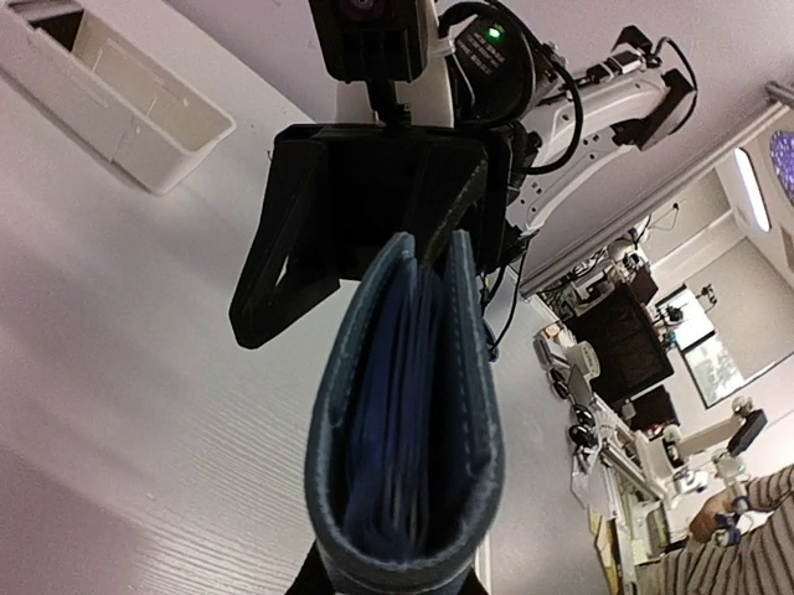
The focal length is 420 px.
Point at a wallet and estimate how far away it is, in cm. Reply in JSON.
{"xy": [406, 449], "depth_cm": 6.0}
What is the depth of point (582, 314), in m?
1.897
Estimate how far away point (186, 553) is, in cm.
19.7
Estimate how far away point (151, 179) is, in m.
0.318
